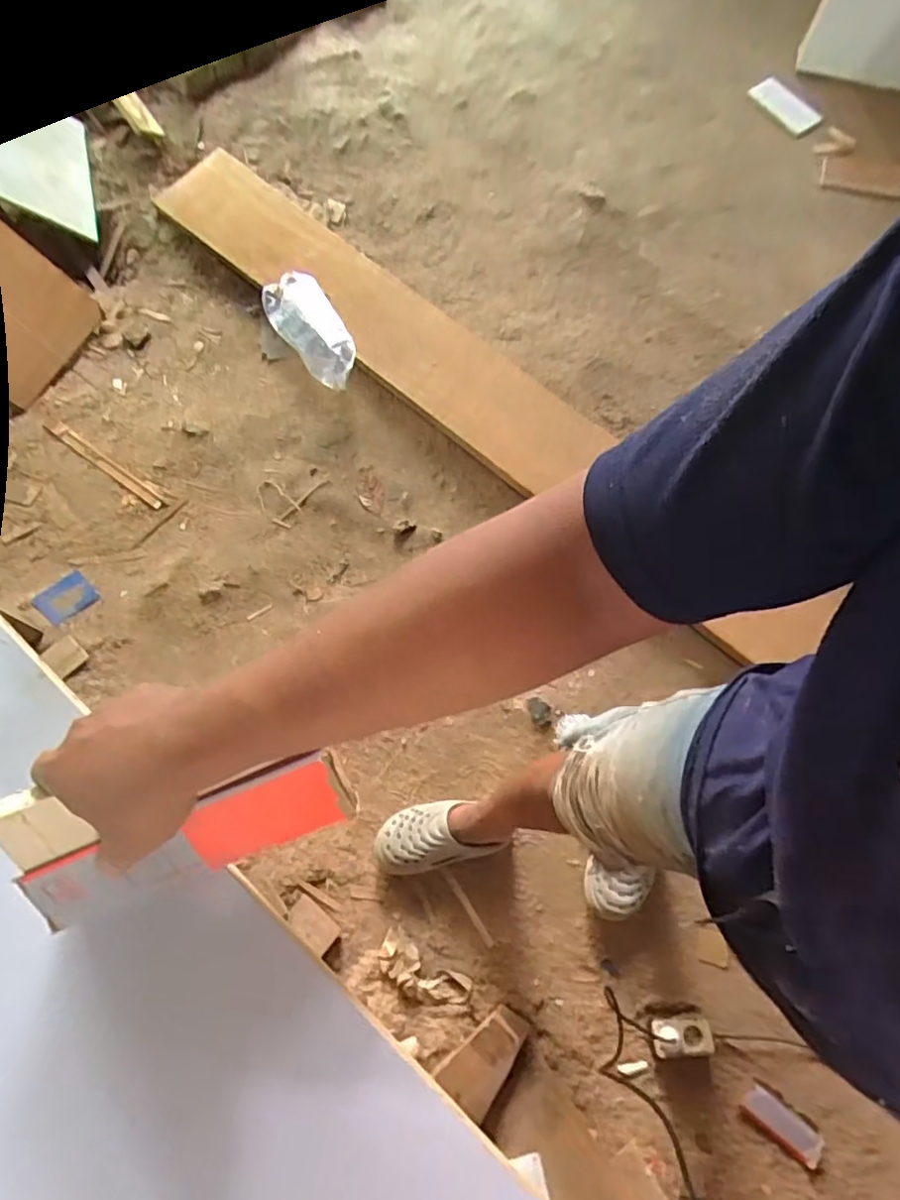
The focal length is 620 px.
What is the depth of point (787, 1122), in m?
1.11
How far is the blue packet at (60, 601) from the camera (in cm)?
139.6
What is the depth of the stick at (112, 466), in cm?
151.4
